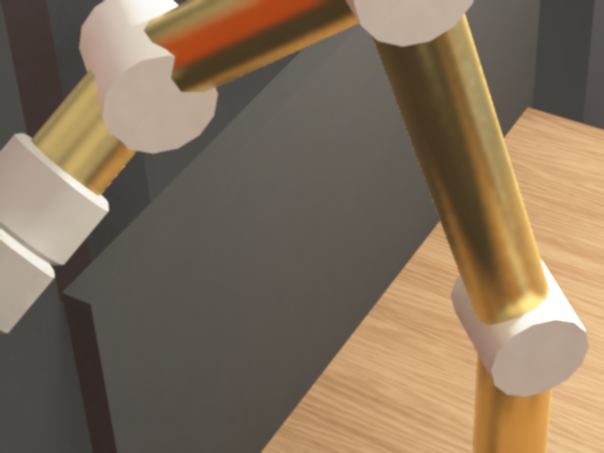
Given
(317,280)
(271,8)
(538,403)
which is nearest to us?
(271,8)

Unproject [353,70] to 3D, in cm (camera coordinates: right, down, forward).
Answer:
(3.6, -10.8, 107.8)

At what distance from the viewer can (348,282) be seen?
46.96 inches

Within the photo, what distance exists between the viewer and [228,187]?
3.178ft

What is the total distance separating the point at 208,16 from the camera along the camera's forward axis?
2.629 ft

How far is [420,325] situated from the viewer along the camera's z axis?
123.8cm

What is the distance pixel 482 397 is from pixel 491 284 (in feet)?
0.380

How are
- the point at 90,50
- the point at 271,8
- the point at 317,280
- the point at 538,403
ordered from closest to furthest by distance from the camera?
the point at 271,8 < the point at 90,50 < the point at 538,403 < the point at 317,280

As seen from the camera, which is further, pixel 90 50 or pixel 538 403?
pixel 538 403

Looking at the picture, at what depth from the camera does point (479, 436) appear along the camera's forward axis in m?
1.013

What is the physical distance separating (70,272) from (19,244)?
1.685m

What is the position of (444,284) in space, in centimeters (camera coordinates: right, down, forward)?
(11.7, 4.7, 127.3)

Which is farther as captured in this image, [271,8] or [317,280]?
[317,280]

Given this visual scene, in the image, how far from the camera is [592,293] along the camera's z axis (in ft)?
4.127

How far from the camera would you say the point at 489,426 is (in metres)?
0.996

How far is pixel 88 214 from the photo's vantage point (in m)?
0.840

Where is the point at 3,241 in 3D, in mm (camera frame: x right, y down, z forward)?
(-155, 8, 809)

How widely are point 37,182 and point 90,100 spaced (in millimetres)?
53

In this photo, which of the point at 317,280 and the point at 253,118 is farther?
the point at 317,280

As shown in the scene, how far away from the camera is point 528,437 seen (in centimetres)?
99.6

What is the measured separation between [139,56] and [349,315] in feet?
1.469

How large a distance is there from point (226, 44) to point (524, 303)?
9.71 inches

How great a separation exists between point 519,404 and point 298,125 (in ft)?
0.759
